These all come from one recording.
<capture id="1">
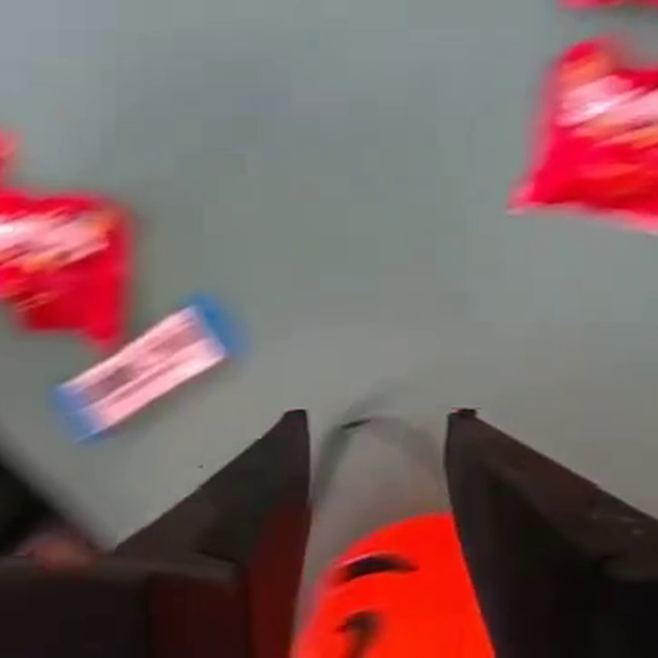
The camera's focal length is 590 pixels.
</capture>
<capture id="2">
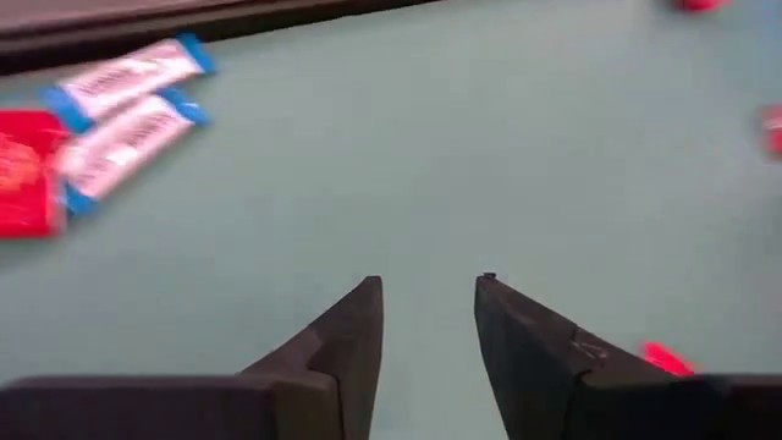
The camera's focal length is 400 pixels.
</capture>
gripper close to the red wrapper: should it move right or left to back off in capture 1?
left
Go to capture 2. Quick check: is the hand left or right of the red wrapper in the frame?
right
